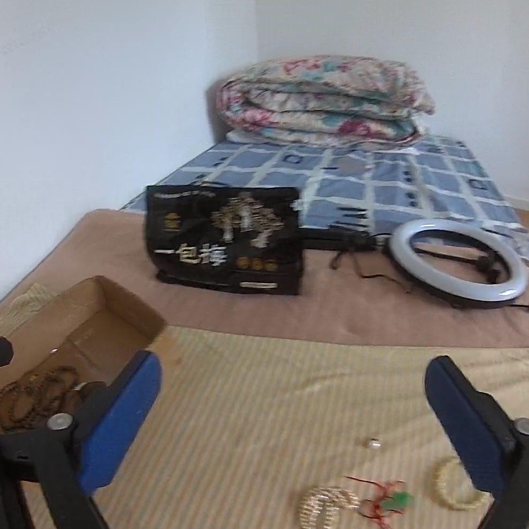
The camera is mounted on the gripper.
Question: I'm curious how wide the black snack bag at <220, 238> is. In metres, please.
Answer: 0.149

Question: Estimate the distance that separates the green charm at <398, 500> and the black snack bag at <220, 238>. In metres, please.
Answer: 0.388

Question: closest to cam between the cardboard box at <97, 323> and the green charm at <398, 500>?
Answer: green charm

